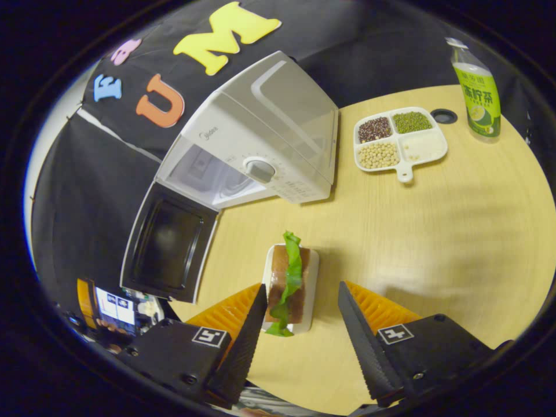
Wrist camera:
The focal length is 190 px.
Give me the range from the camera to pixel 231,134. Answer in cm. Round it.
roughly 19 cm

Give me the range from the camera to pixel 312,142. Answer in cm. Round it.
roughly 27 cm

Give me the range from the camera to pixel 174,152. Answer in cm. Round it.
roughly 31 cm

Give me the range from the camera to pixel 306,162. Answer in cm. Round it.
roughly 25 cm

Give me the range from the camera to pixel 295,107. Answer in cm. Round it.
roughly 25 cm

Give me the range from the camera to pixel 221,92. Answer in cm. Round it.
roughly 16 cm

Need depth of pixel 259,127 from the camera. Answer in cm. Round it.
roughly 20 cm

